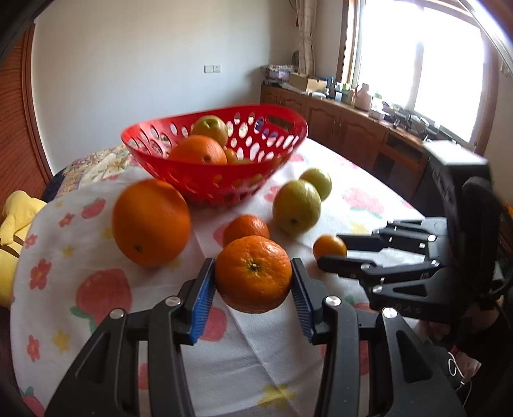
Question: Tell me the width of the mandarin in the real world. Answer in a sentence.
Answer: In reality, the mandarin is 41 mm wide.

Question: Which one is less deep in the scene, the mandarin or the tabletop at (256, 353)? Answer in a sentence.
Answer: Of the two, the mandarin and the tabletop, the one nearest the camera is the mandarin.

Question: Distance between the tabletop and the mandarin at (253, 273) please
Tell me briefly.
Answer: Straight-line distance, the tabletop to the mandarin: 83 mm.

